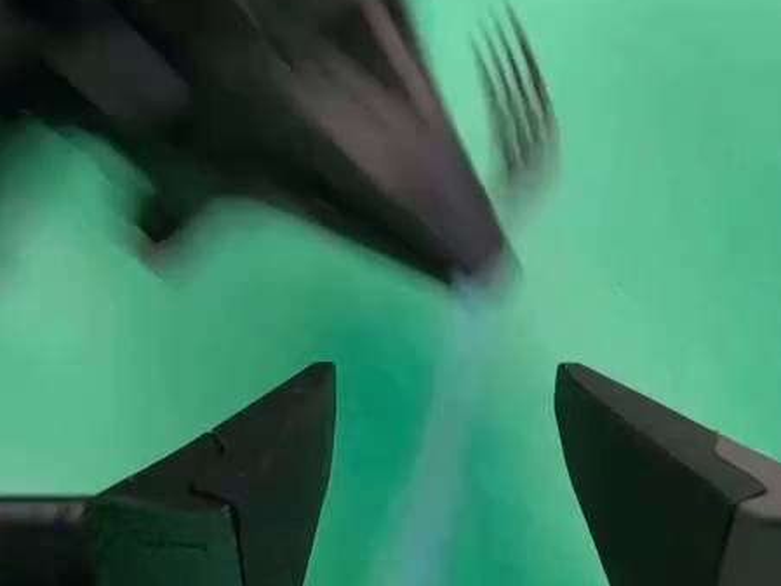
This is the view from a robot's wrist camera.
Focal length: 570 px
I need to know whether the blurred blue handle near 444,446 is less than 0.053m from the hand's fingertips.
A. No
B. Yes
A. No
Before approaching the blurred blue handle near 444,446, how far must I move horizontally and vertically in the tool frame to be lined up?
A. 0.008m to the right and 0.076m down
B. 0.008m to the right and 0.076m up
A. 0.008m to the right and 0.076m down
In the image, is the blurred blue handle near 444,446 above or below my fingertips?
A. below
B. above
A. below
